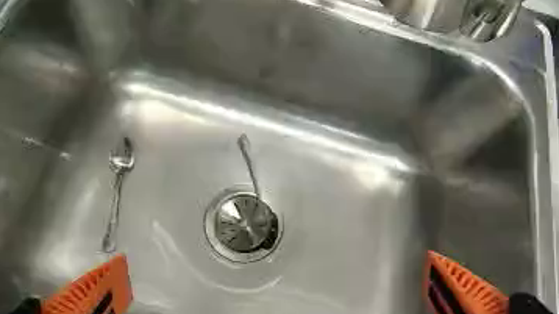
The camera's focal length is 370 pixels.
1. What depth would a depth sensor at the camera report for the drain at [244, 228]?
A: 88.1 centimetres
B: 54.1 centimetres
B
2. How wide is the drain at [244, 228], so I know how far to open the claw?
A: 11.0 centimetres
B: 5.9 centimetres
A
